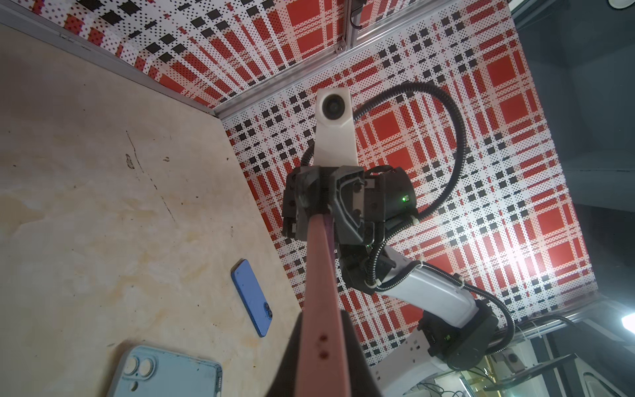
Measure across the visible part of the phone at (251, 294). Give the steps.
Actual span: about 15.0 cm
Edge pixels: (237, 264), (268, 329)
Span in the image = sqrt((268 - 237)^2 + (329 - 264)^2) = 72 px
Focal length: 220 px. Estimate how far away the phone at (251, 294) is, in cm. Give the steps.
Distance = focal length * actual span / span in the image = 220 * 15.0 / 72 = 45.8 cm
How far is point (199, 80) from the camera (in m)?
0.560
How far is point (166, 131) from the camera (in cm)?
42.4
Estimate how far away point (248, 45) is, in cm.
52.9
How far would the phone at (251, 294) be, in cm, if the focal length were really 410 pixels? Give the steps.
Distance = focal length * actual span / span in the image = 410 * 15.0 / 72 = 85.4 cm
